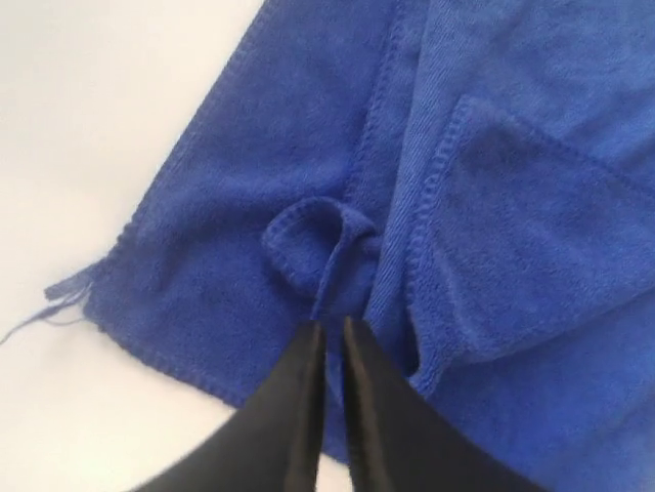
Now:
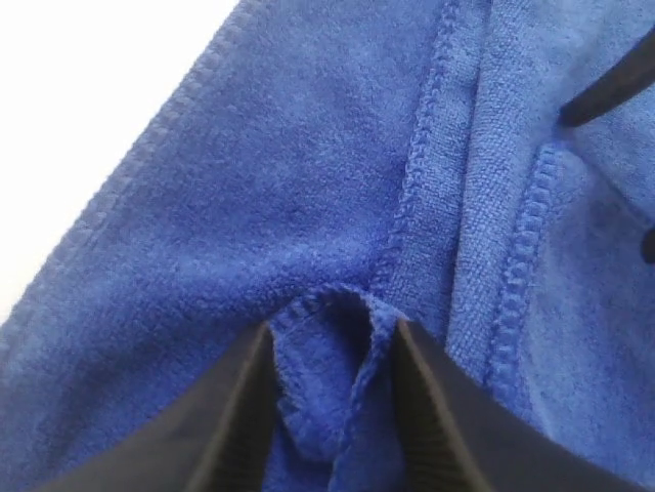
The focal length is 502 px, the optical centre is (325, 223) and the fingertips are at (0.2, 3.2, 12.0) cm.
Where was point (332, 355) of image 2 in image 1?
[315, 240]
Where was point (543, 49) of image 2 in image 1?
[465, 25]
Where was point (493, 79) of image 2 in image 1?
[427, 50]
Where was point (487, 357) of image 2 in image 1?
[408, 233]
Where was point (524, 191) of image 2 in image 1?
[444, 127]
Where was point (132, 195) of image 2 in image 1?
[197, 141]
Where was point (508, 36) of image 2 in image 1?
[438, 18]
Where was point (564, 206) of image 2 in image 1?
[471, 135]
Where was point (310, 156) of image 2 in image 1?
[303, 112]
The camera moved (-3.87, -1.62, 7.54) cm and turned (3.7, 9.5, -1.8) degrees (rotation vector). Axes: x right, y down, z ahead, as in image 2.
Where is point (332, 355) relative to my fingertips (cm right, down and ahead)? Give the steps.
In image 1: (315, 240)
Lens distortion: small
Without the rotation = (315, 240) rotated by (-3.7, -9.5, 1.8) degrees = (229, 272)
Parallax in x = 229 - 332 = -103 px
Pixels from centre = 229 - 325 = -96 px
Depth = (focal length * move right - pixels from centre * move ahead) / parallax = (502 * (-3.87) - (-96) * 7.54) / (-103) = (-1942.74 - (-723.84)) / (-103) = -1218.9 / (-103) = 11.8 cm
Right of the camera = (x - centre x) * depth / focal length = (332 - 325) * 11.8 / 502 = 0.2 cm
Down from the camera = (y - centre y) * depth / focal length = (355 - 223) * 11.8 / 502 = 3.1 cm
Offset = (right, down, depth) - fingertips = (0.2, 3.1, 11.8) - (0.2, 3.2, 12.0) = (0.0, -0.1, -0.2) cm
Is that point where the fingertips would close? yes
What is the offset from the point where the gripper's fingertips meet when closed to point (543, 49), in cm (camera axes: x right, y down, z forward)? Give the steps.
In image 1: (465, 25)
Lens distortion: small
Without the rotation = (465, 25) rotated by (-3.7, -9.5, 1.8) degrees = (382, 70)
Parallax in x = 382 - 543 = -161 px
Pixels from centre = 382 - 325 = 57 px
Depth = (focal length * move right - pixels from centre * move ahead) / parallax = (502 * (-3.87) - 57 * 7.54) / (-161) = (-1942.74 - 429.78) / (-161) = -2372.52 / (-161) = 14.7 cm
Right of the camera = (x - centre x) * depth / focal length = (543 - 325) * 14.7 / 502 = 6.4 cm
Down from the camera = (y - centre y) * depth / focal length = (49 - 223) * 14.7 / 502 = -5.1 cm
Offset = (right, down, depth) - fingertips = (6.4, -5.1, 14.7) - (0.2, 3.2, 12.0) = (6.2, -8.3, 2.7) cm
Is that point where the fingertips would close? no
